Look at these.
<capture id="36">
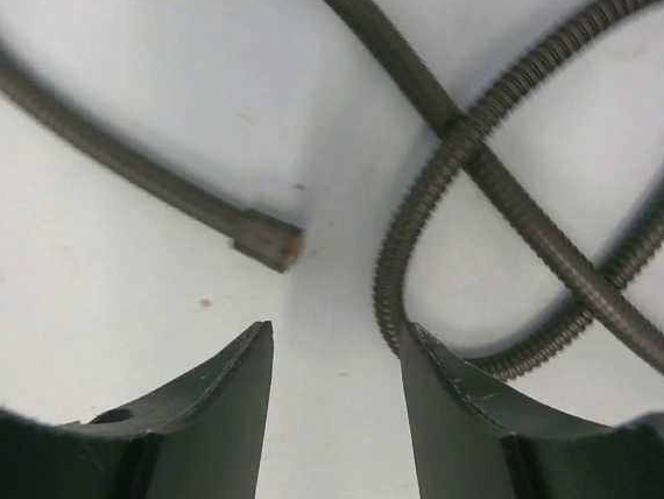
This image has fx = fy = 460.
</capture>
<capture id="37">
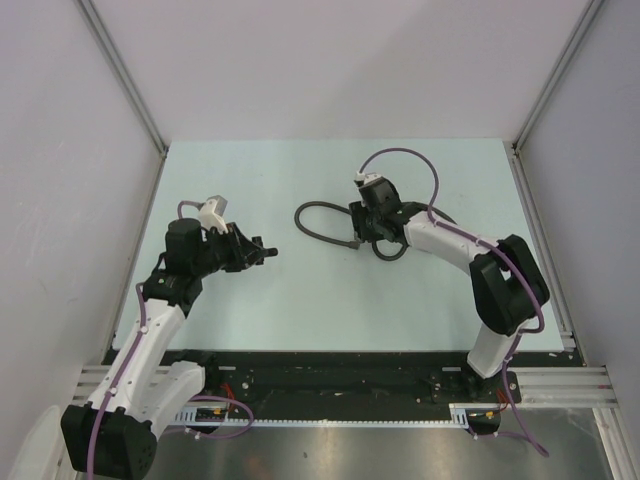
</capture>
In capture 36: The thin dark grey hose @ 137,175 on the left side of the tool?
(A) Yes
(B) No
A
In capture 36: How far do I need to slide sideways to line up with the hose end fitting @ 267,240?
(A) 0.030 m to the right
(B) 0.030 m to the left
B
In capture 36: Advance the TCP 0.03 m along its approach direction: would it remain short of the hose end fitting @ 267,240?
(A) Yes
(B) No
A
